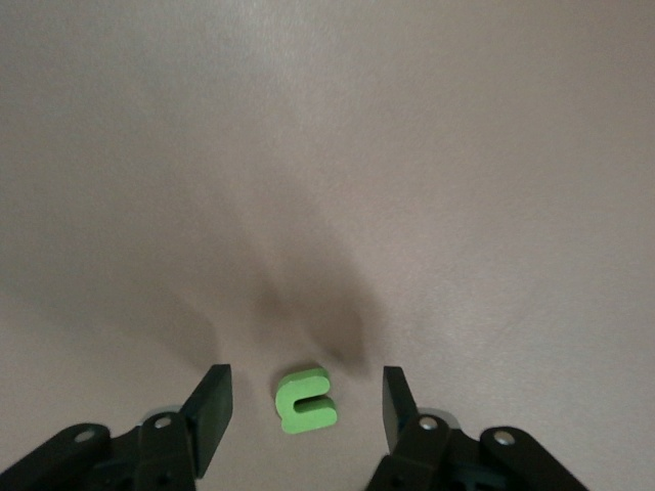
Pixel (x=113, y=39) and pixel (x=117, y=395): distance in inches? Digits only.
5.8

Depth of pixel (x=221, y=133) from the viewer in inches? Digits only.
6.3

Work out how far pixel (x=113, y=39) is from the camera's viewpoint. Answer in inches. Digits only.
6.1

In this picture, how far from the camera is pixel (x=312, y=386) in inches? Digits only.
6.6

